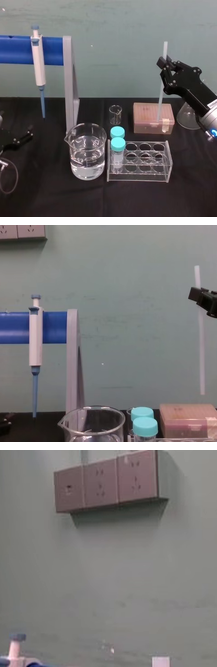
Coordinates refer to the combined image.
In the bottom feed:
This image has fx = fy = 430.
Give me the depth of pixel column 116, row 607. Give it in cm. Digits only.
86.5
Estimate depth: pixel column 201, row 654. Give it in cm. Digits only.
74.0
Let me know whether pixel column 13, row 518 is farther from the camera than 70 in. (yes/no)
no
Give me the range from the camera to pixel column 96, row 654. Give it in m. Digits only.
0.907
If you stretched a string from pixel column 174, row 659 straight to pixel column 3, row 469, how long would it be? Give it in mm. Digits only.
642
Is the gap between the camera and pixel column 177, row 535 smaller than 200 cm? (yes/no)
yes
